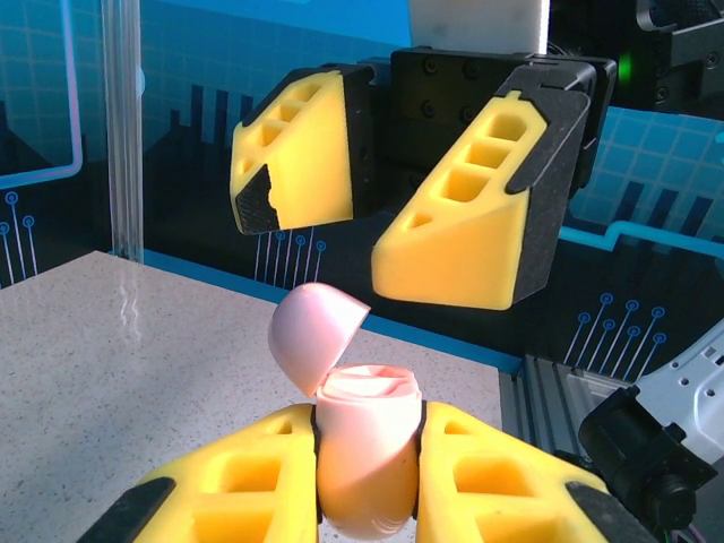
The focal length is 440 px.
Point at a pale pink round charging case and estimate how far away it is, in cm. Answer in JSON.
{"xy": [368, 412], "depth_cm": 7.8}
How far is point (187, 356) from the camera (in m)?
0.552
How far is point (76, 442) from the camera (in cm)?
41.1
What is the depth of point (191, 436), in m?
0.443
